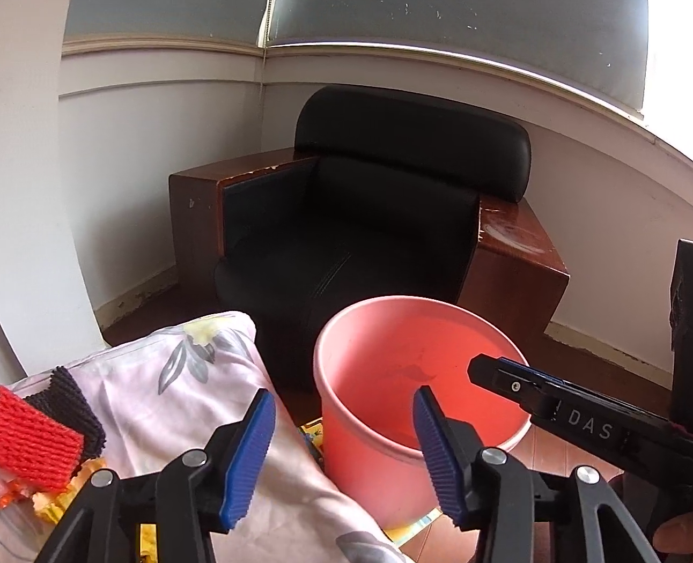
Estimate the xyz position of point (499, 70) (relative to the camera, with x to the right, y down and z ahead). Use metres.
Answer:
(0.513, -0.732, 0.870)

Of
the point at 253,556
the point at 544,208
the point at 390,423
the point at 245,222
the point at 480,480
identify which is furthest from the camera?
the point at 544,208

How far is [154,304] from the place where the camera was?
1106mm

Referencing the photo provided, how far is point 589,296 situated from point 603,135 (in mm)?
650

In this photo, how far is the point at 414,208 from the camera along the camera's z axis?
0.96m

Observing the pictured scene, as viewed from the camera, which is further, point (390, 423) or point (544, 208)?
point (544, 208)

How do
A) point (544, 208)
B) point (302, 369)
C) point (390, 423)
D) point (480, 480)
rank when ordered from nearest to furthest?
point (480, 480) → point (390, 423) → point (302, 369) → point (544, 208)

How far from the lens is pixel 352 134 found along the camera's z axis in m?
1.04

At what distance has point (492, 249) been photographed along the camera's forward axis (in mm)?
507

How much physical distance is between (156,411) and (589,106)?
4.391 feet

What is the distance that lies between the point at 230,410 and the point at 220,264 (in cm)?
56.2

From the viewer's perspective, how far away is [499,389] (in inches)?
6.41

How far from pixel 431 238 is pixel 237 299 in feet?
1.89

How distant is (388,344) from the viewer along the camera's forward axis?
1.343ft

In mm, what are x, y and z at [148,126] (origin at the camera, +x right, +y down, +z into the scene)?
(-676, -550, 902)

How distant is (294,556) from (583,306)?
4.639ft

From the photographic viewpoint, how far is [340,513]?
0.19 meters

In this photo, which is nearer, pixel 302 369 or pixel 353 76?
pixel 302 369

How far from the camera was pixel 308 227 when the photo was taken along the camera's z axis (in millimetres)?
964

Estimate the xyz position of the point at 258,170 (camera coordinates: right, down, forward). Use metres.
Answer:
(-0.222, -0.285, 0.793)

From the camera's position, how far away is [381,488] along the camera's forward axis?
26.1 centimetres

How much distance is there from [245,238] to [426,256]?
492 mm

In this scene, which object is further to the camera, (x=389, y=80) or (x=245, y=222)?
(x=389, y=80)
